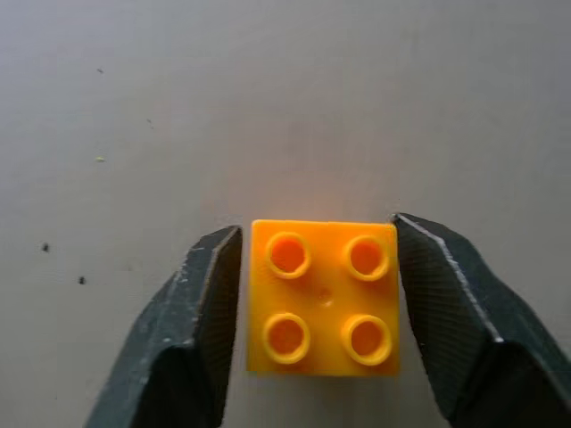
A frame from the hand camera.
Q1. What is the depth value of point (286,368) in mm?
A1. 82

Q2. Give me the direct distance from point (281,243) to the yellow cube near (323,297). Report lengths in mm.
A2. 16

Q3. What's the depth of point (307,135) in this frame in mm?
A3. 121

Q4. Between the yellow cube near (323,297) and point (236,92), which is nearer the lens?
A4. yellow cube near (323,297)

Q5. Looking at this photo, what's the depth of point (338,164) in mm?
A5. 119

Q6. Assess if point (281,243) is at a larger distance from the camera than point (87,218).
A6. No

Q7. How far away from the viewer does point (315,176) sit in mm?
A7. 118

